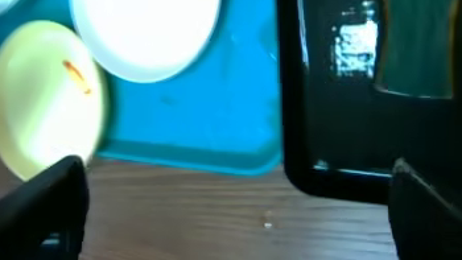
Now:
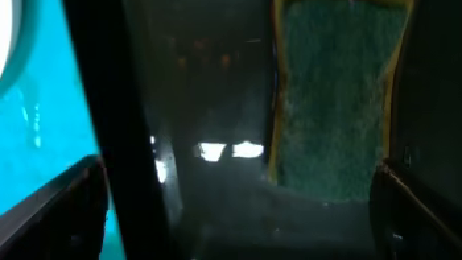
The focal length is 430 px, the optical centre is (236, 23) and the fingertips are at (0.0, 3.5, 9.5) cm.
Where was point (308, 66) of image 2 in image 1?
[401, 11]
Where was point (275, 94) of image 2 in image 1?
[382, 33]
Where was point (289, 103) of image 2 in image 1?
[390, 35]
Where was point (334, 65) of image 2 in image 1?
[416, 6]
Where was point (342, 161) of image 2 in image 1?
[421, 68]
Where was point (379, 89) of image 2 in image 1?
[443, 23]
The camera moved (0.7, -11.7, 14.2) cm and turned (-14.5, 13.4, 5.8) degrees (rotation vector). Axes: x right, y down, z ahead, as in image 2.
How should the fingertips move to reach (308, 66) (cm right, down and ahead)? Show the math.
Match in image 1: (401, 11)
Lens distortion: small
With the camera's turn undone = (401, 11) rotated by (14.5, -13.4, -5.8) degrees = (290, -109)
Disparity in y = -109 - 66 = -175 px
Pixels from centre = -109 - 23 = -132 px
Depth = (focal length × move down - pixels from centre × move ahead) / disparity = (430 × (-11.7) - (-132) × 14.2) / (-175) = (-5031 - (-1874.4)) / (-175) = -3156.6 / (-175) = 18.0 cm
Right of the camera = (x - centre x) × depth / focal length = (308 - 236) × 18.0 / 430 = 3.0 cm
Down from the camera = (y - centre y) × depth / focal length = (66 - 23) × 18.0 / 430 = 1.8 cm
From the fingertips = (right, down, depth) - fingertips = (3.0, 1.8, 18.0) - (0.0, 3.5, 9.5) = (3.0, -1.7, 8.5) cm
Between the fingers? no
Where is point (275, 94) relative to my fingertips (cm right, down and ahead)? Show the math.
Match in image 1: (382, 33)
Lens distortion: small
With the camera's turn undone = (382, 33) rotated by (14.5, -13.4, -5.8) degrees = (273, -85)
Disparity in y = -85 - 94 = -179 px
Pixels from centre = -85 - 23 = -108 px
Depth = (focal length × move down - pixels from centre × move ahead) / disparity = (430 × (-11.7) - (-108) × 14.2) / (-179) = (-5031 - (-1533.6)) / (-179) = -3497.4 / (-179) = 19.5 cm
Right of the camera = (x - centre x) × depth / focal length = (275 - 236) × 19.5 / 430 = 1.8 cm
Down from the camera = (y - centre y) × depth / focal length = (94 - 23) × 19.5 / 430 = 3.2 cm
From the fingertips = (right, down, depth) - fingertips = (1.8, 3.2, 19.5) - (0.0, 3.5, 9.5) = (1.8, -0.3, 10.0) cm
Between the fingers? no
